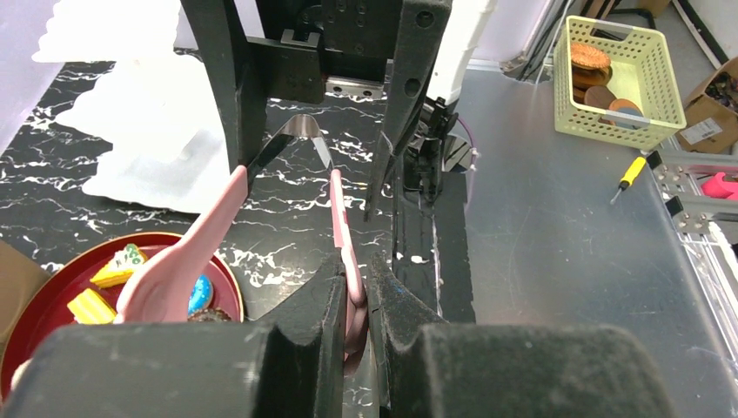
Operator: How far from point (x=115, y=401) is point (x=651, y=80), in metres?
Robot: 1.045 m
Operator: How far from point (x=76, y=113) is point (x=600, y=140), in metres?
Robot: 0.924 m
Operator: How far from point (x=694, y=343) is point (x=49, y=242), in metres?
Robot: 1.007 m
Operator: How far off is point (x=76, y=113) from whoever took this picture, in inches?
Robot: 20.9 in
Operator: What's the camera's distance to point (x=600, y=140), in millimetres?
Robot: 760 mm
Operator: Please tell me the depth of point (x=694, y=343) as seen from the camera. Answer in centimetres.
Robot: 56.2 cm
